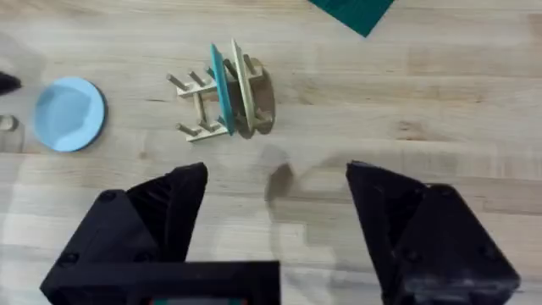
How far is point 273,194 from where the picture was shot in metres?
0.44

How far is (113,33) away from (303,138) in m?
0.34

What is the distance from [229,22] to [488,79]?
0.38 meters

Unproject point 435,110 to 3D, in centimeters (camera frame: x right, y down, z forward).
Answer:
(22.1, -5.2, 42.5)

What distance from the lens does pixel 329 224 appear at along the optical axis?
1.390 feet

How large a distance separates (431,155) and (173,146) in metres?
0.36

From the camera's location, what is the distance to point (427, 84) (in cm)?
43.0

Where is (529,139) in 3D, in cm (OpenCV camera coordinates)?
(33.8, -1.2, 40.9)

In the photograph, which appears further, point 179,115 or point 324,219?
point 179,115

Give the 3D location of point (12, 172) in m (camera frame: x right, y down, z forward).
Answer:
(-0.406, 0.038, 0.478)

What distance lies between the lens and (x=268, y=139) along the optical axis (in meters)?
0.44

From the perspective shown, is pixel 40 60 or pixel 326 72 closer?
pixel 326 72

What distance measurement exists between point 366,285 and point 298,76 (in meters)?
0.30

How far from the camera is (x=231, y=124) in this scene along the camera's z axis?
36.6 centimetres

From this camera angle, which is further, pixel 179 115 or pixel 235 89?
pixel 179 115

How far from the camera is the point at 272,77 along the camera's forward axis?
453mm

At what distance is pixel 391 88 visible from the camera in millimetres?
434

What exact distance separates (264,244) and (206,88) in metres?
0.23

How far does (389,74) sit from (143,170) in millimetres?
381

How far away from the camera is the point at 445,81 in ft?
1.40

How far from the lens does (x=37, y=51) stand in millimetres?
496
